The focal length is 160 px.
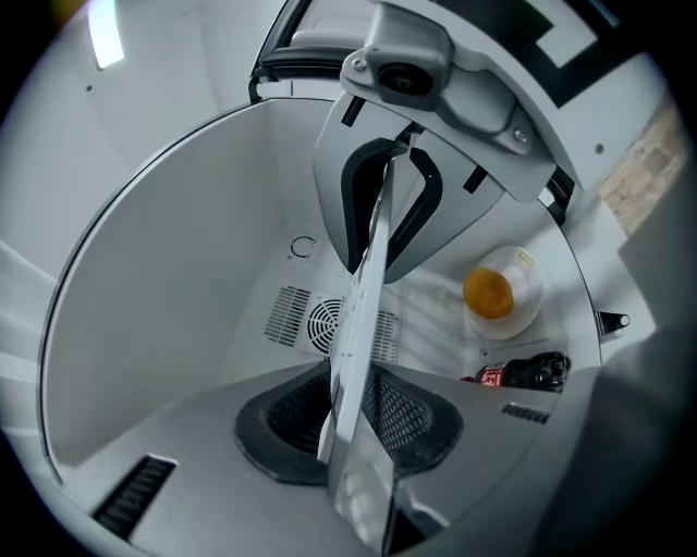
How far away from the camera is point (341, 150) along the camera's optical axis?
0.069 metres

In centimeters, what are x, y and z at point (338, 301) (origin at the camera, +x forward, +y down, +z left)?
(24.0, 3.3, 1.5)

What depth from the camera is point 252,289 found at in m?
0.227

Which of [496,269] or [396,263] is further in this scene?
[496,269]

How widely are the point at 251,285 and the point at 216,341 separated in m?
0.092

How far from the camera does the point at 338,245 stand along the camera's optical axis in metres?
0.107

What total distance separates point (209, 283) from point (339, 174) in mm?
172

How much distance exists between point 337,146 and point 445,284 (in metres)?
0.290

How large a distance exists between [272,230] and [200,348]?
0.197 m

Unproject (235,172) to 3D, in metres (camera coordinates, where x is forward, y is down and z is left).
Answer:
(0.138, -0.115, 0.121)

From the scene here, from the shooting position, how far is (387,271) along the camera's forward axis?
0.353ft

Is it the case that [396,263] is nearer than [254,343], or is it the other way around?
[396,263]

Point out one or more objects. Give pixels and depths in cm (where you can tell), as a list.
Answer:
- round vent (326, 321): 22.9 cm
- clear tub (491, 293)

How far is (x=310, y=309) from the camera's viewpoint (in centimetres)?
23.3

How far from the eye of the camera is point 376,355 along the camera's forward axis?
223 millimetres

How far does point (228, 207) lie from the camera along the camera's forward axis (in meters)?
0.147

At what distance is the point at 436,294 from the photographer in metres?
0.269
